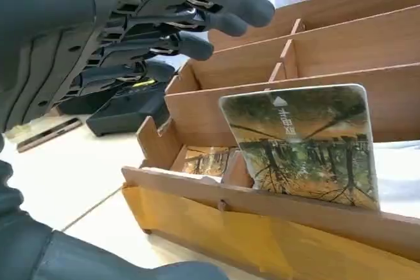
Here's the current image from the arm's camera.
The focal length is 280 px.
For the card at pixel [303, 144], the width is 5.3 cm.
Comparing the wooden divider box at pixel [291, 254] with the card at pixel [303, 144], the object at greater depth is the wooden divider box.
